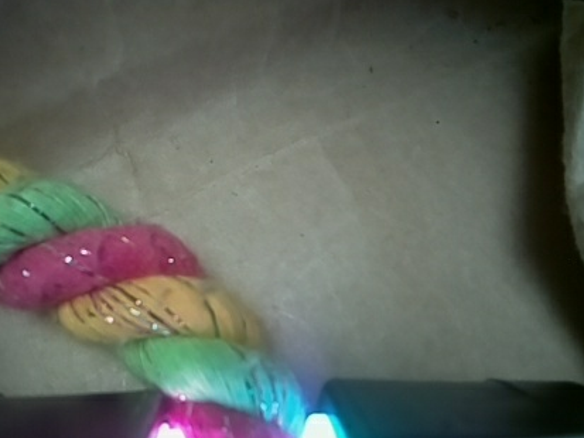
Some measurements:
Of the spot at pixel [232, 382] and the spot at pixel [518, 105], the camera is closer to the spot at pixel [232, 382].
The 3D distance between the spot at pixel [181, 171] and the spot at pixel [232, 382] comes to 3.3 centimeters.
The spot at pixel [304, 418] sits 6.4 centimeters from the camera.
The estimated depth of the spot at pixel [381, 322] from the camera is 7.0 centimeters.
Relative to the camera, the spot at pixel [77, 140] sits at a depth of 6.9 centimeters.
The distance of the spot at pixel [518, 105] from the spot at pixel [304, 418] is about 6.6 centimeters.
